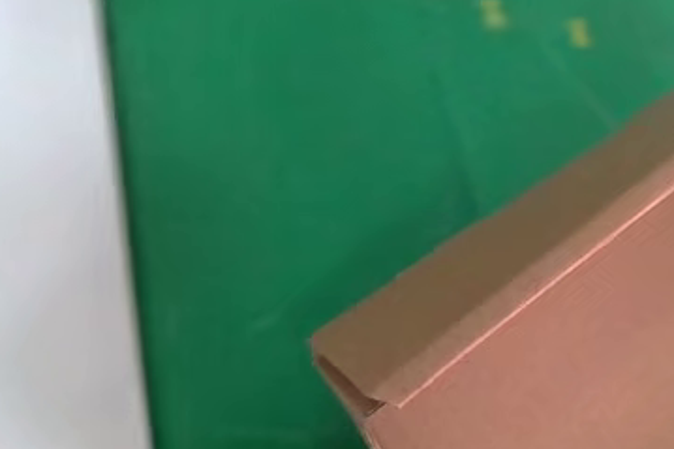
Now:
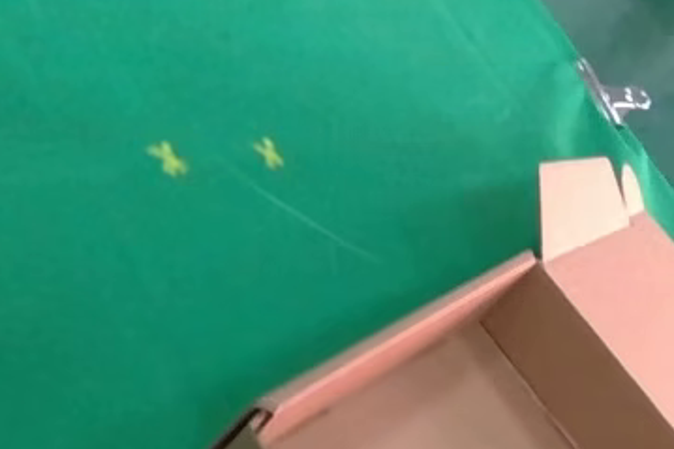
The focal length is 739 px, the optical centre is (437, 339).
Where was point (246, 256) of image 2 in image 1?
[540, 122]
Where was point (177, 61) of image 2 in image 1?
out of view
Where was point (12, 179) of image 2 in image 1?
out of view
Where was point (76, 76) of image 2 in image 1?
out of view
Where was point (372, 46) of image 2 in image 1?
out of view
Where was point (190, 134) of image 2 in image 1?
out of view
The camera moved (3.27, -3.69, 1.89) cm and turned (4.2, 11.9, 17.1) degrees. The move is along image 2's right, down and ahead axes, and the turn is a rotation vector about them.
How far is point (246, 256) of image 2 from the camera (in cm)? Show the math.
Match in image 1: (540, 122)
Lens distortion: small
Corrected for the turn = (540, 122) rotated by (-4.2, -11.9, -17.1) degrees = (328, 181)
Parallax in x = 328 - 246 = 82 px
Pixels from centre = 328 - 437 = -109 px
Depth = (focal length × move right - pixels from centre × move ahead) / parallax = (739 × 3.27 - (-109) × 1.89) / 82 = (2416.53 - (-206.01)) / 82 = 2622.54 / 82 = 32.0 cm
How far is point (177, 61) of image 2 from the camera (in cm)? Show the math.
Match in image 1: out of view, so can't triangulate
Estimated depth ≈ 35.8 cm
